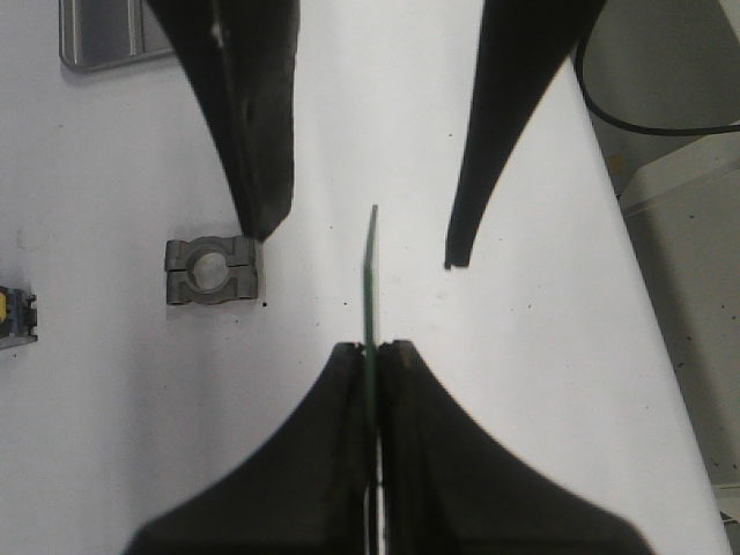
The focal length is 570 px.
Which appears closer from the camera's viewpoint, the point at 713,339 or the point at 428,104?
the point at 428,104

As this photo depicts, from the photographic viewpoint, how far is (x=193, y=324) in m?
0.335

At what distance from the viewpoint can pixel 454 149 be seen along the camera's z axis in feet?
1.137

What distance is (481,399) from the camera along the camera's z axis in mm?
308

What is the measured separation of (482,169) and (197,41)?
64mm

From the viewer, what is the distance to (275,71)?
0.438ft

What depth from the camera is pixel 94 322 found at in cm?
34.2

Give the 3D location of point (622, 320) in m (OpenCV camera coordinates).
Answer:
(0.137, 0.037, 0.310)

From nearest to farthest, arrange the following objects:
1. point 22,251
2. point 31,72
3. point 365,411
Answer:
point 365,411, point 22,251, point 31,72

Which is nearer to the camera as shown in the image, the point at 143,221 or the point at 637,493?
the point at 637,493

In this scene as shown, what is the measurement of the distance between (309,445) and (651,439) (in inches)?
10.71

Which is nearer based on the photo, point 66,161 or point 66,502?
point 66,502

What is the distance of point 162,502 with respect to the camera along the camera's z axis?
312mm

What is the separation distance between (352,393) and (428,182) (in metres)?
0.256

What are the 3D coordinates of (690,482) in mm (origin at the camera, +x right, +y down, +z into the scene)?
(160, 116, 286)

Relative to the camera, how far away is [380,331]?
0.322 m

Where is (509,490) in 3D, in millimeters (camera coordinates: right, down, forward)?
(16, 28, 67)

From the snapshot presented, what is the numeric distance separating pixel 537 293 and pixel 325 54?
20.4 cm

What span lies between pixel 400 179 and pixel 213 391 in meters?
0.165

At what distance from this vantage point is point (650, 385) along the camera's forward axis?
0.984 ft

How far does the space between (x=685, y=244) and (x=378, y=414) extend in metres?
0.663

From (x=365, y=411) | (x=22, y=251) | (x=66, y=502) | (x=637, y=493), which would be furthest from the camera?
(x=22, y=251)

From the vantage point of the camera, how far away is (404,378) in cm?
10.2
